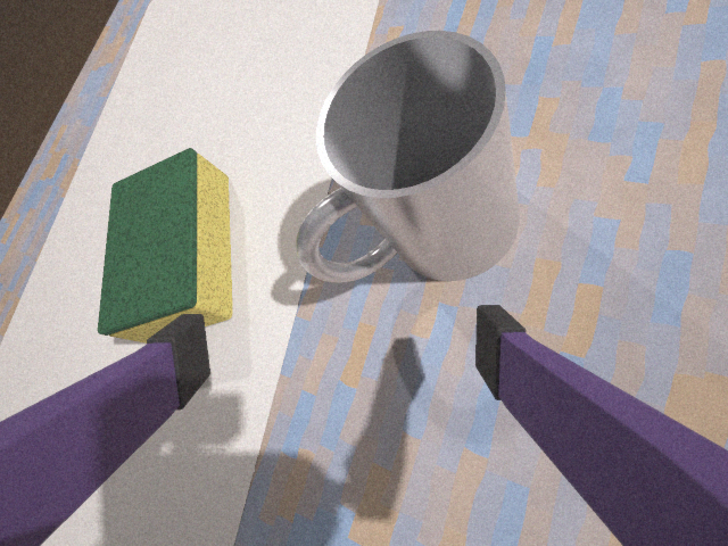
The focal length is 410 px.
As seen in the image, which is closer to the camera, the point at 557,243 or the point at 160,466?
the point at 557,243

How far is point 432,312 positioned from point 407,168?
0.260ft

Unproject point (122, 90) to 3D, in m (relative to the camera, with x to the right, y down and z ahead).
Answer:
(-0.238, -0.180, 0.407)

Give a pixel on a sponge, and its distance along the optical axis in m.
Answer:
[166,248], 0.254 m

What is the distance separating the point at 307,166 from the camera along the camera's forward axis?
283 mm

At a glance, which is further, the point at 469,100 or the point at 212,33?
the point at 212,33

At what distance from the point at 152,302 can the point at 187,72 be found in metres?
0.241

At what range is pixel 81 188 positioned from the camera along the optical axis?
0.381m

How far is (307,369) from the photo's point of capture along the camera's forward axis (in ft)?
0.772

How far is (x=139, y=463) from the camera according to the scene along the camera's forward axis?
0.259 m

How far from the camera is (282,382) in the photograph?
0.783 ft

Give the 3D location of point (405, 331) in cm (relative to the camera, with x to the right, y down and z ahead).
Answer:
(2.2, 3.1, 22.0)

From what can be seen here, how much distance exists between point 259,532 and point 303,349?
96 mm

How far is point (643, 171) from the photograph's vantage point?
0.200m

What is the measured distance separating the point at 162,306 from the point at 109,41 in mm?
380

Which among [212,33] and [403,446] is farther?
[212,33]

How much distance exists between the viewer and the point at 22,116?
6.441ft

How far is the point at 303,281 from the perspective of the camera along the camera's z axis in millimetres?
255

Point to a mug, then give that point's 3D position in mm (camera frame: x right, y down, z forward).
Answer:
(411, 142), at (24, -67, 211)
